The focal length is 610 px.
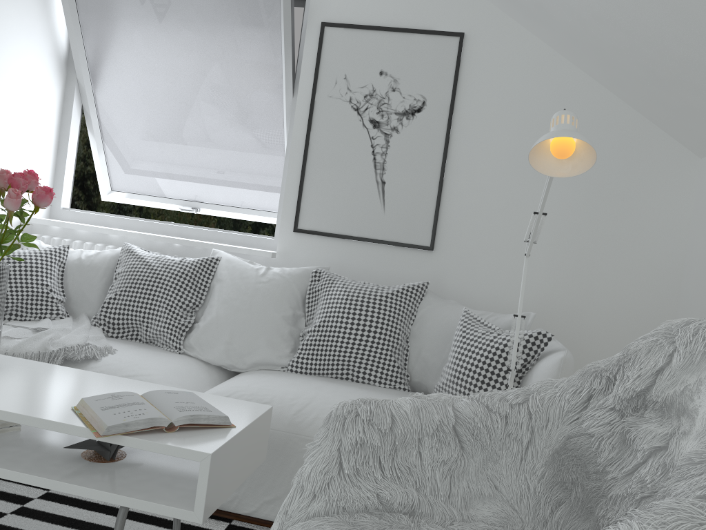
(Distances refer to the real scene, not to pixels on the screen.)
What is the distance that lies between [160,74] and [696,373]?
3112mm

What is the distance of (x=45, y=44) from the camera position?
10.9 ft

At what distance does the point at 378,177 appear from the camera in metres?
3.06

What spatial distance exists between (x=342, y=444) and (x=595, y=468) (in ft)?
1.70

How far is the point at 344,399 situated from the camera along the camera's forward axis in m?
2.20

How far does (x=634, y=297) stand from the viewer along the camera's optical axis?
2.86 m

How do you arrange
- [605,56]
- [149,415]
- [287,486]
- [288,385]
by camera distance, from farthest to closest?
[605,56]
[288,385]
[287,486]
[149,415]

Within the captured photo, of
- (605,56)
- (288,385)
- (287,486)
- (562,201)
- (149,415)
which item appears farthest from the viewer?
(562,201)

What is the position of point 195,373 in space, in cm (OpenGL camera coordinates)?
(-63, -43, -243)

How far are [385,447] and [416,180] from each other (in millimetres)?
1925

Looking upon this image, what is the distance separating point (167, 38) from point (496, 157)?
1864mm

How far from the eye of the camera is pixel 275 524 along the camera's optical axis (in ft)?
4.19

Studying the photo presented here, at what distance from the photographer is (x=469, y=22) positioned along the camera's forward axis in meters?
2.98

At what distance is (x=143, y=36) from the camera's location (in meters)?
3.33

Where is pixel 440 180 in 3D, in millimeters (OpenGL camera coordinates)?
(431, 414, -2998)

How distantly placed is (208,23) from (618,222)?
2298 mm

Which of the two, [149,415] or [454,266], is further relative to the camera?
[454,266]

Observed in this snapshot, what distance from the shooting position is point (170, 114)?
3.53 metres

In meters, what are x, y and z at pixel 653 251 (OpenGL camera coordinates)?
(1.40, 0.06, -2.85)

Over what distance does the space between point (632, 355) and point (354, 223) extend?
1.92 meters

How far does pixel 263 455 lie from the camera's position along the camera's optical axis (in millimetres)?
1767

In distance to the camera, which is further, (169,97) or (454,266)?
(169,97)

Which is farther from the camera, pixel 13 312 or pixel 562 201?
pixel 562 201
